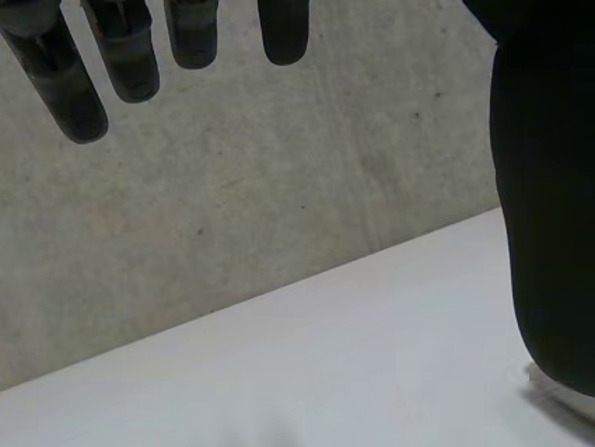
farther target (pixel (422, 160), pixel (53, 429)): pixel (422, 160)
which farther pixel (193, 236) vs pixel (466, 324): pixel (193, 236)
camera-nearest of pixel (506, 432) and pixel (111, 262): pixel (506, 432)
depth of pixel (76, 245) (inches): 25
measured distance pixel (76, 245) to pixel (466, 324) (inches): 18
